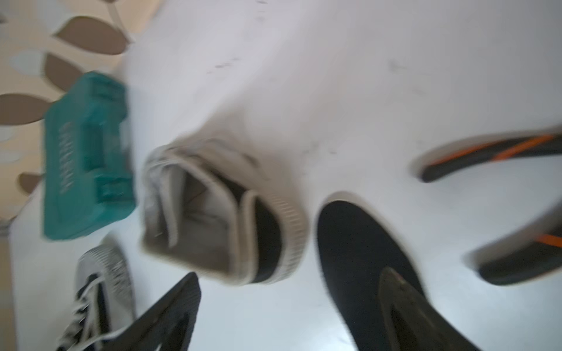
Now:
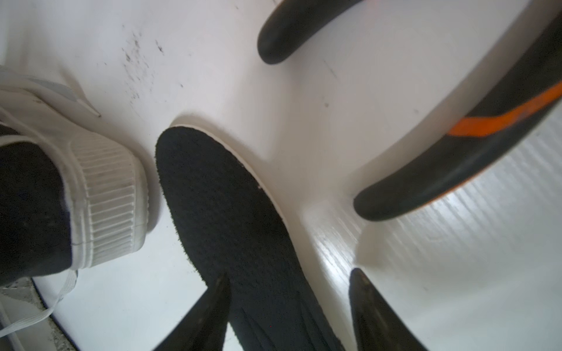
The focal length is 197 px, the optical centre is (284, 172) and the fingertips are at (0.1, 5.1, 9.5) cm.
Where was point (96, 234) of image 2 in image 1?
[290, 261]
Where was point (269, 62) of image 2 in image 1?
[421, 181]
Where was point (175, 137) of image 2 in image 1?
[340, 207]
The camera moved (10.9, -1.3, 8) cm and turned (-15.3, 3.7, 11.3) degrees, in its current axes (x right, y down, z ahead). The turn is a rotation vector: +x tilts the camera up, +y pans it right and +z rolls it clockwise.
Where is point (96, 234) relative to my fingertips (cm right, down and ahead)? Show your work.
In image 1: (290, 261)
Lens distortion: small
Corrected for the turn = (290, 261) rotated by (15.3, -3.7, -11.3) degrees = (288, 202)
Shift in x = 288 − 96 = 192 px
Pixels from centre = 288 − 284 = 4 px
Depth = (focal length × move right − pixels from centre × move ahead) ÷ shift = (197 × 10.9 − 4 × 8) ÷ 192 = (2147.3 − 32) ÷ 192 = 2115.3 ÷ 192 = 11.0 cm
Right of the camera ≈ -10.5 cm
Down from the camera ≈ 3.2 cm
Offset = (right, down, depth) − fingertips = (-10.5, 3.2, 11.0) − (0.1, 5.1, 9.5) = (-10.6, -1.9, 1.5) cm
Between the fingers? no
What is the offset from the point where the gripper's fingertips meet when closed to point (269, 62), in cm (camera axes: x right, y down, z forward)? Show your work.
In image 1: (421, 181)
Lens distortion: small
Corrected for the turn = (421, 181) rotated by (15.3, -3.7, -11.3) degrees = (402, 103)
Shift in x = 402 − 269 = 133 px
Pixels from centre = 402 − 284 = 118 px
Depth = (focal length × move right − pixels from centre × move ahead) ÷ shift = (197 × 10.9 − 118 × 8) ÷ 133 = (2147.3 − 944) ÷ 133 = 1203.3 ÷ 133 = 9.0 cm
Right of the camera ≈ -0.7 cm
Down from the camera ≈ -4.6 cm
Offset = (right, down, depth) − fingertips = (-0.7, -4.6, 9.0) − (0.1, 5.1, 9.5) = (-0.8, -9.7, -0.5) cm
Between the fingers? no
